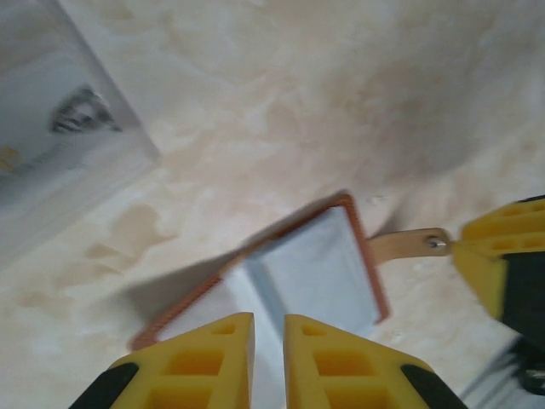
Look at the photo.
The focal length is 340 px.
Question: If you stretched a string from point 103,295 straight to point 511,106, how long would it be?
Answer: 33.3 cm

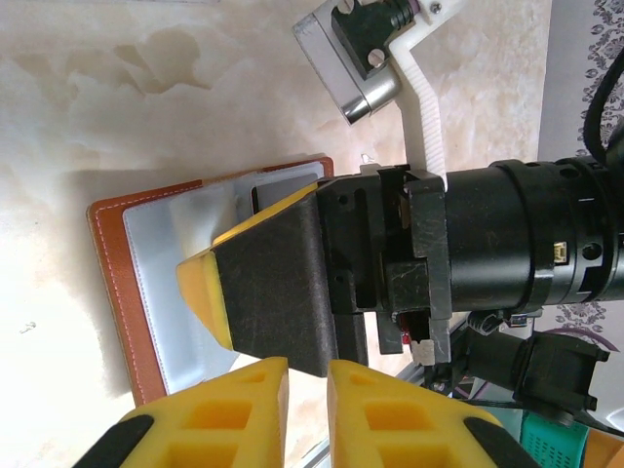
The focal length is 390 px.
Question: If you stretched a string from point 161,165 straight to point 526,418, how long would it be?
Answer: 77.1 cm

